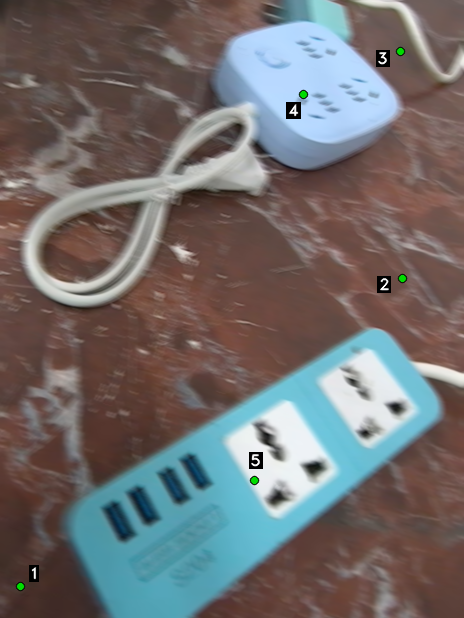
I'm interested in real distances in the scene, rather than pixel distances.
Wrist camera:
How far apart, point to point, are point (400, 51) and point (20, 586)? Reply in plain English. I get 0.449 m.
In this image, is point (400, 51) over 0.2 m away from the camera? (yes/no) Yes
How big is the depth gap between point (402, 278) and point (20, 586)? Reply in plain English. 0.124 m farther.
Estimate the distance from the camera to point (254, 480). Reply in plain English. Roughly 0.188 m from the viewpoint.
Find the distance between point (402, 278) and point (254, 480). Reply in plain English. 0.165 m or so.
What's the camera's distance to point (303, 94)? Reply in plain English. Somewhere near 0.290 m.
